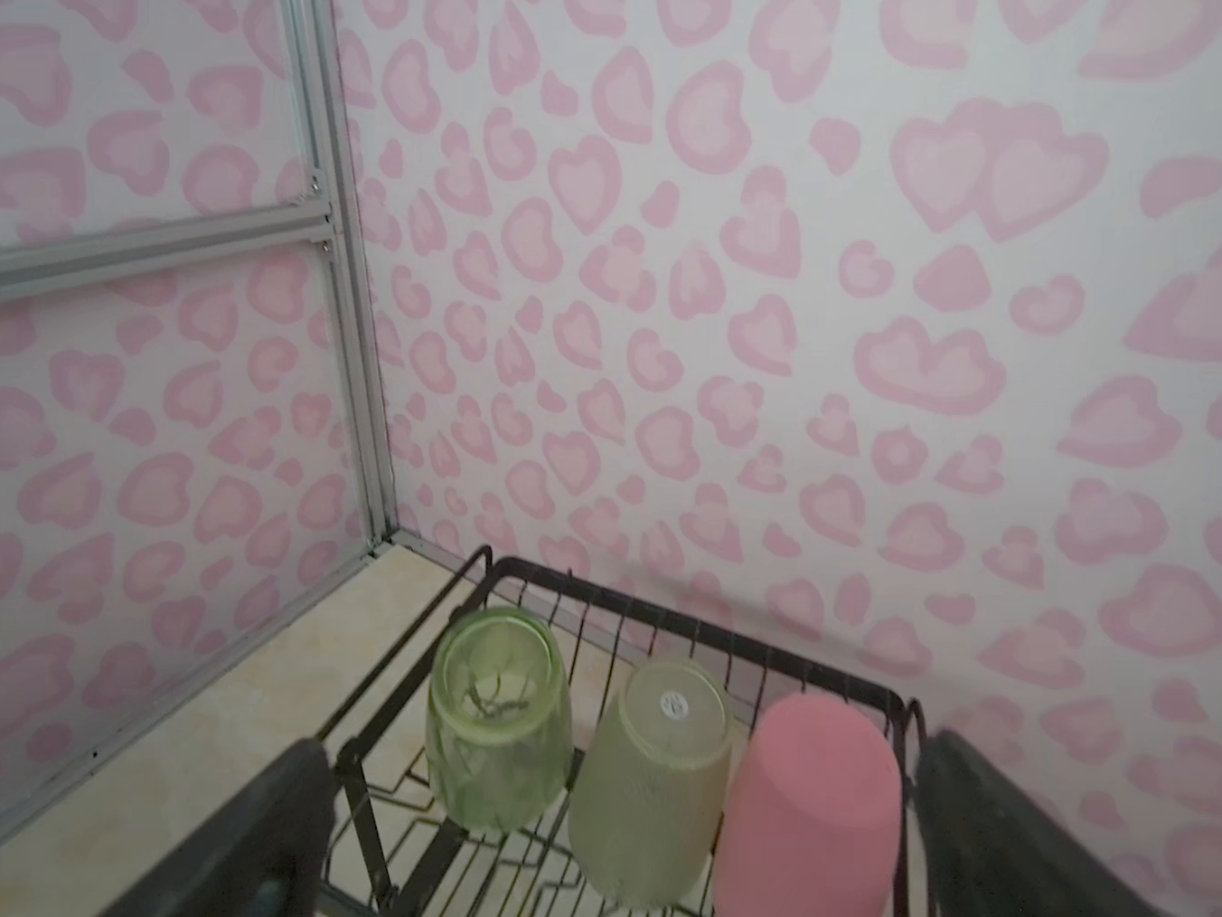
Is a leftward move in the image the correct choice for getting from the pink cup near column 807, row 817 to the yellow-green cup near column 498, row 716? yes
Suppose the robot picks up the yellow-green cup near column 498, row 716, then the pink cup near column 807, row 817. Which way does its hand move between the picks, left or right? right
